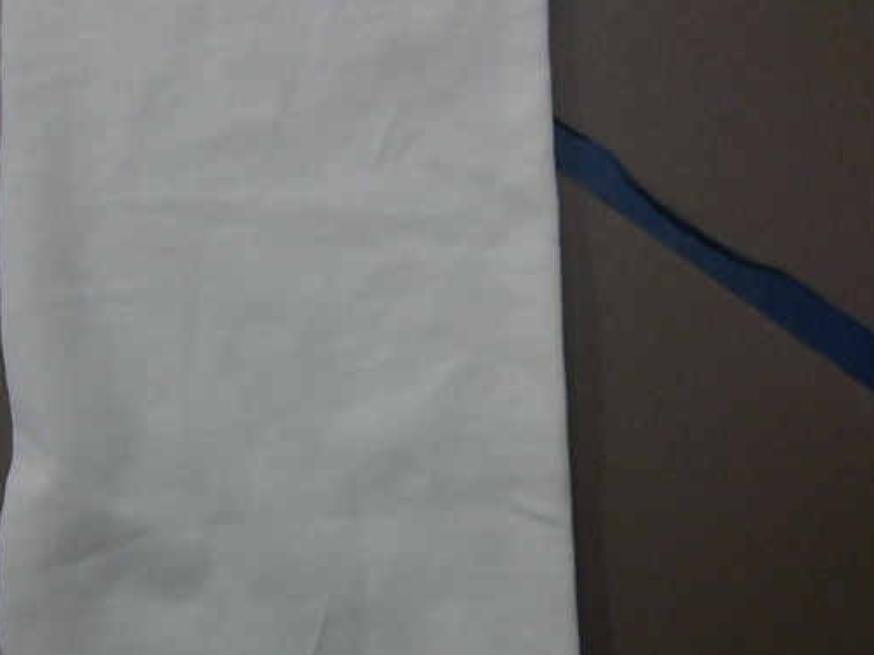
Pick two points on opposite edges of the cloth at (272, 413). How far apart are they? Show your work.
Real size ≈ 12.0 cm
Edge pixels: (13, 413), (563, 413)
Apparent size = 563 − 13 = 550 px
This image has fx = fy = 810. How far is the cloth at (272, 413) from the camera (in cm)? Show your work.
Distance from the camera = focal length × real size ÷ apparent size = 810 × 12.0 ÷ 550 = 17.7 cm
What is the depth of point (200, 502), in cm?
17.0
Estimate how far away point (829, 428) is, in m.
0.16
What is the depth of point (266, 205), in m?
0.18
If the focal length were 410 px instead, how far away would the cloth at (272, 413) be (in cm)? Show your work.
Distance from the camera = focal length × real size ÷ apparent size = 410 × 12.0 ÷ 550 = 8.9 cm
